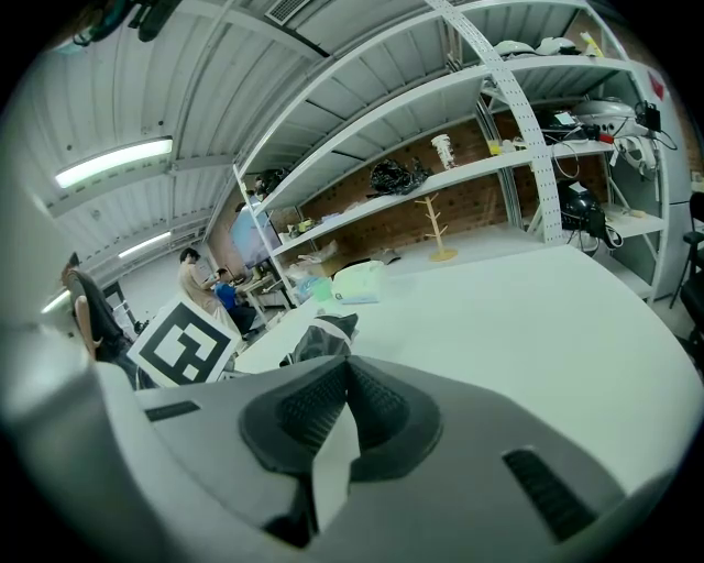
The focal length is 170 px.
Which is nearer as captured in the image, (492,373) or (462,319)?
(492,373)

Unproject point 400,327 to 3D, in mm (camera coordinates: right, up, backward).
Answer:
(86, -84, -272)

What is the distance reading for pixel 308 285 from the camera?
1.413 meters

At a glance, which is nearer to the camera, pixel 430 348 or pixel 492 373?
pixel 492 373

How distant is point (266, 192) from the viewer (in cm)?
120.0

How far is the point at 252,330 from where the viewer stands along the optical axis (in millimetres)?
2471

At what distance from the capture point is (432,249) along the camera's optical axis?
108.5cm

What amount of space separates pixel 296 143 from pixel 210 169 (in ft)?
7.008

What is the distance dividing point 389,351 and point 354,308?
183 mm

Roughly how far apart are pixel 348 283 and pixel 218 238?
4789 mm

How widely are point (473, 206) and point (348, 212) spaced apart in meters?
1.007

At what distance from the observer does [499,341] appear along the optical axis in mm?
157

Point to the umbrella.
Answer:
[312, 339]

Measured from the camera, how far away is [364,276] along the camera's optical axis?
38.6 centimetres

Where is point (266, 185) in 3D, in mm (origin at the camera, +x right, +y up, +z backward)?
(-663, 732, -1130)

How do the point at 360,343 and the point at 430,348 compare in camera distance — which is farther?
the point at 360,343

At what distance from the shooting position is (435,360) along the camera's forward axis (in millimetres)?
183

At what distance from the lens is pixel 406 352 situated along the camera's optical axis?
21.5cm
